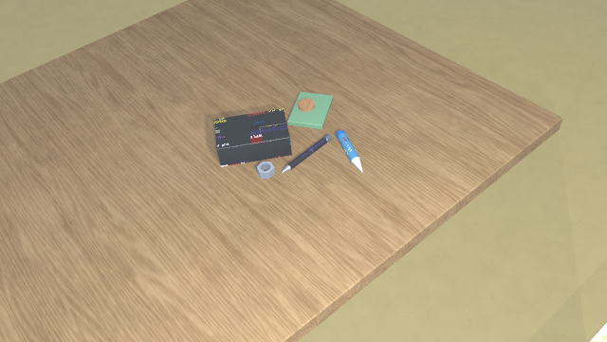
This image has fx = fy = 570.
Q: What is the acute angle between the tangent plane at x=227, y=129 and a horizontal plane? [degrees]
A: 0
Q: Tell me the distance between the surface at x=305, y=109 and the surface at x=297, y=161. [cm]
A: 12.6
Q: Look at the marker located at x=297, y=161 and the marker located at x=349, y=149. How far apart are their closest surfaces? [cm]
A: 0.8
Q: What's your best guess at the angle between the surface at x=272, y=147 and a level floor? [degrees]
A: 90
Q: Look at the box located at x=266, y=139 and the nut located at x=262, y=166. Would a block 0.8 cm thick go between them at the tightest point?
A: Yes
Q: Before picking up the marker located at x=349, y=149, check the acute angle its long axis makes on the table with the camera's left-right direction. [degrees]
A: 72
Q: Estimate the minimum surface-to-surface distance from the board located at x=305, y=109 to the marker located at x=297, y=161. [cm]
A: 2.4
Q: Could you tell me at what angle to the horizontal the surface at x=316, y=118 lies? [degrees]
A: 0
